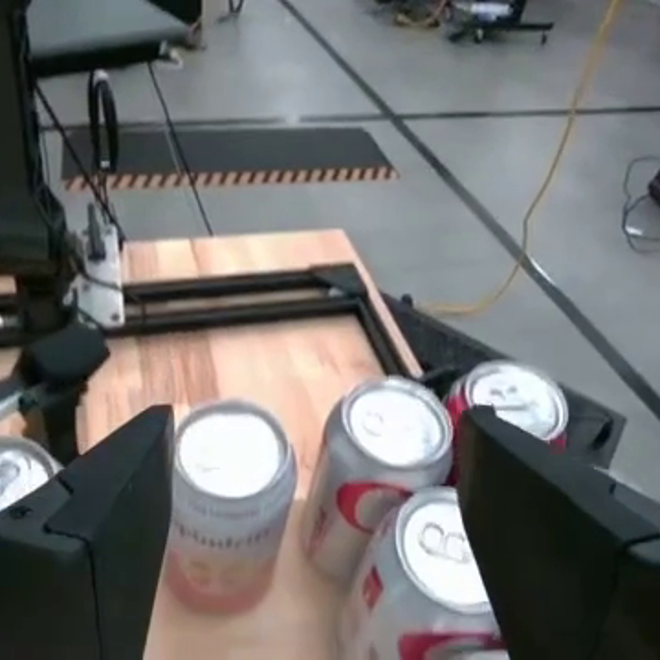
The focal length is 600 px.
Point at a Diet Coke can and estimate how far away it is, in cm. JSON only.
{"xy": [506, 385], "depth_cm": 31.3}
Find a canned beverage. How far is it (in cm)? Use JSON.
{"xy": [385, 455], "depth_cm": 27.7}
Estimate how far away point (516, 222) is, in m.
2.497
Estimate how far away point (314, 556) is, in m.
0.349
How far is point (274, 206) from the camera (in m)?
2.424
